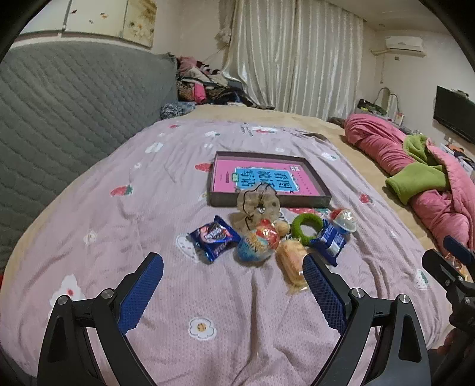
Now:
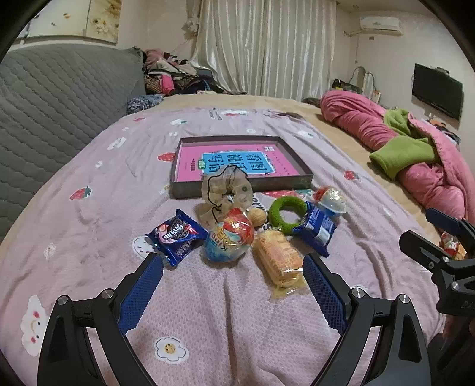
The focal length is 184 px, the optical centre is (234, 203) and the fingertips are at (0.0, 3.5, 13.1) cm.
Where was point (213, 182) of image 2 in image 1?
[248, 196]
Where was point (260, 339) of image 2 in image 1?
[276, 323]
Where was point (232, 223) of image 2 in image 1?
[263, 231]
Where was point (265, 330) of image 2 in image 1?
[281, 317]
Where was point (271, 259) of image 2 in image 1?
[291, 262]
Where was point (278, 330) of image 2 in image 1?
[291, 318]
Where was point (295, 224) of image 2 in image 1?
[312, 236]
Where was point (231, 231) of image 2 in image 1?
[262, 237]
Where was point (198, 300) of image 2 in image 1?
[230, 290]
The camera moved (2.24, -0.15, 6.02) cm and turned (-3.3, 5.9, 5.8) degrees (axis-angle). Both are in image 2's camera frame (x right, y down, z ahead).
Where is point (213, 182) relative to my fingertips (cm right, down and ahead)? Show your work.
In image 1: (248, 196)
Lens distortion: small
Corrected for the turn = (248, 196) rotated by (3.3, -5.9, -5.8) degrees = (228, 185)
Parallax in x = 228 - 213 = 15 px
Pixels from centre = 228 - 234 = -6 px
Depth = (focal length * move right - pixels from centre * move ahead) / parallax = (184 * 2.24 - (-6) * 6.02) / 15 = (412.16 - (-36.12)) / 15 = 448.28 / 15 = 29.9 cm
Right of the camera = (x - centre x) * depth / focal length = (213 - 234) * 29.9 / 184 = -3.4 cm
Down from the camera = (y - centre y) * depth / focal length = (182 - 203) * 29.9 / 184 = -3.4 cm
From the fingertips = (right, down, depth) - fingertips = (-3.4, -3.4, 29.9) - (0.0, 3.5, 13.1) = (-3.4, -6.9, 16.8) cm
Would the fingertips close on that exact spot? no
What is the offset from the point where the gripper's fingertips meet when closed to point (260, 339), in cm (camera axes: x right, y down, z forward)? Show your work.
In image 1: (276, 323)
Lens distortion: too large to triangulate
Depth ~ 15.3 cm
Right of the camera ~ 2.7 cm
Down from the camera ~ 14.2 cm
From the fingertips = (right, down, depth) - fingertips = (2.7, 14.2, 15.3) - (0.0, 3.5, 13.1) = (2.7, 10.7, 2.2) cm
Would the fingertips close on that exact spot? no
